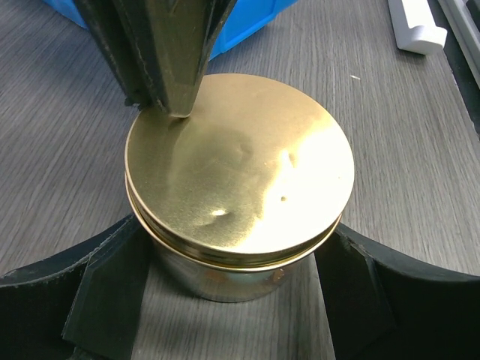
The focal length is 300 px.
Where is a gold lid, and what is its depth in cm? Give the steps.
Position in the image: (242, 183)
Opposite edges: (126, 169), (353, 169)
Apparent size = 353 - 126 = 227 px
Physical size: about 7.7 cm
Depth = focal length * physical size / apparent size = 300 * 7.7 / 227 = 10.2 cm
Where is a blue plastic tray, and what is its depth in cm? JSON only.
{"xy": [250, 15], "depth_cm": 21.0}
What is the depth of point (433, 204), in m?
0.186
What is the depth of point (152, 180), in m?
0.093
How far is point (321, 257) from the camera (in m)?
0.123
